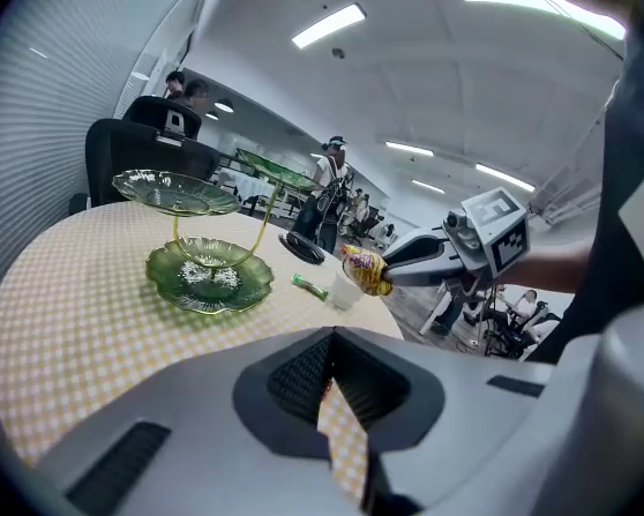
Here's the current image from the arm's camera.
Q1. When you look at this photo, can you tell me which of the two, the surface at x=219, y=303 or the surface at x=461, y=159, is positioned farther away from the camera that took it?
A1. The surface at x=461, y=159.

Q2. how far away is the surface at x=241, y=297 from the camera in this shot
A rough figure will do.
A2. 0.3m.

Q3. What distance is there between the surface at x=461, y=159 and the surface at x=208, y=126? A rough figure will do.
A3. 6.6m.

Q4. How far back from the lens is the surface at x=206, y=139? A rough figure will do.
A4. 3.4m.

